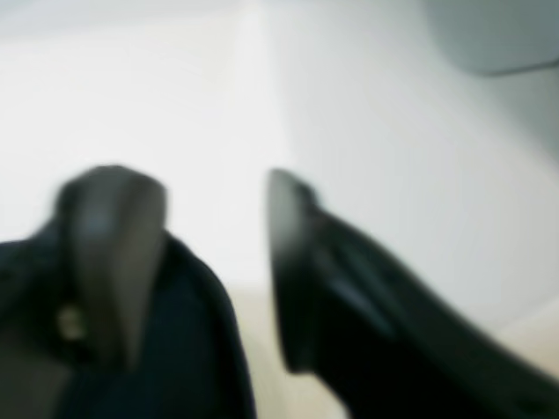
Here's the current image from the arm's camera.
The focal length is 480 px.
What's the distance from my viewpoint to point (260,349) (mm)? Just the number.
223
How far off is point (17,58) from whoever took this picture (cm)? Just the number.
29.9
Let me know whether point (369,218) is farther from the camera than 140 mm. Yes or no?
yes
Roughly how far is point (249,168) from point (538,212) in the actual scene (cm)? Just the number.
15.3
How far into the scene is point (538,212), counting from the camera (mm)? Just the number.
276
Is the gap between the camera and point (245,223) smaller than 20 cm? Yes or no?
no
